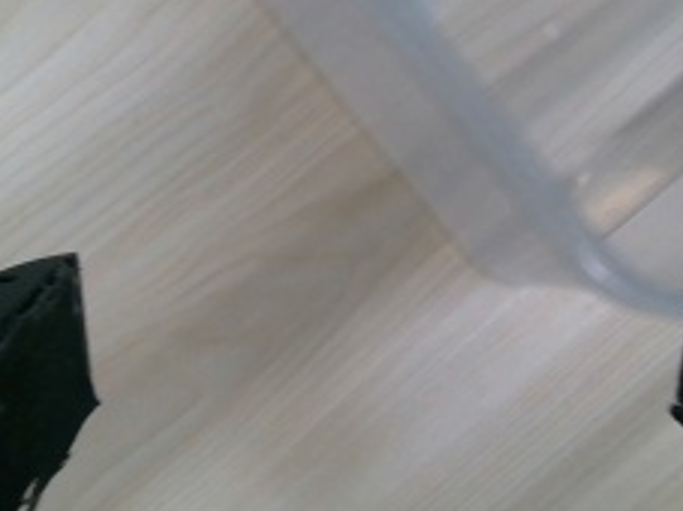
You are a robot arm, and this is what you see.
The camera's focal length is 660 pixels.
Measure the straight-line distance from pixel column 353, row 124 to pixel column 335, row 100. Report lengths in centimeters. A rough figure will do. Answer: 1 centimeter.
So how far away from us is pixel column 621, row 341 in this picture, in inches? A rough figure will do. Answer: 9 inches.
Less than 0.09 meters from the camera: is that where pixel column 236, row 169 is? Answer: No.
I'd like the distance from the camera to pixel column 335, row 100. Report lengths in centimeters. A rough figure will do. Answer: 22 centimeters.
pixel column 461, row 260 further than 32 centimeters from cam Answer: No.
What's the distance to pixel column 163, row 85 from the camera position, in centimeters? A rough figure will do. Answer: 22 centimeters.
